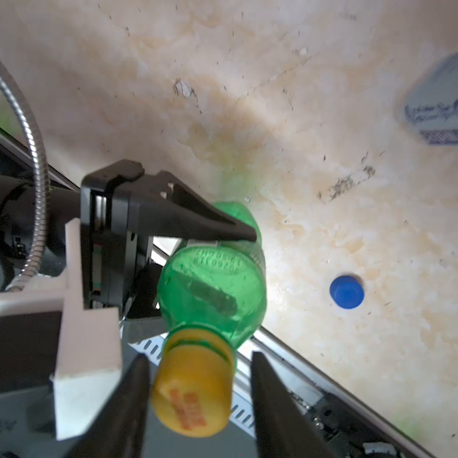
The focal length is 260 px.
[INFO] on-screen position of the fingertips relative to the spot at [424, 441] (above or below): Above.
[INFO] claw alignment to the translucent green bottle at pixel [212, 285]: 0.5 cm right and 0.5 cm up.
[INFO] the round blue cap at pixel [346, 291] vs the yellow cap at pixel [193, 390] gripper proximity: The yellow cap.
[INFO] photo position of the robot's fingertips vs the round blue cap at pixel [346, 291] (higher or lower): Lower.
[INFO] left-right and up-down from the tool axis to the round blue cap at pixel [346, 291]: 15.6 cm right and 9.7 cm down.
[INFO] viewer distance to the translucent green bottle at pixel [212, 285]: 13.0 cm.
